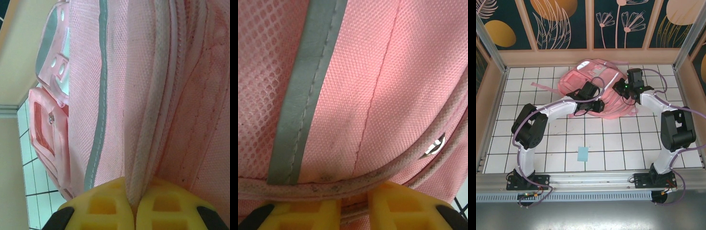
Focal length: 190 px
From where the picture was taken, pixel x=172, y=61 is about 7.6 cm away.
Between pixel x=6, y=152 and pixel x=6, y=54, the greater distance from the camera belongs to pixel x=6, y=152.
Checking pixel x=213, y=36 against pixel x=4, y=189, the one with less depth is pixel x=213, y=36.
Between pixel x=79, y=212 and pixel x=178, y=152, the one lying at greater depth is pixel x=178, y=152.
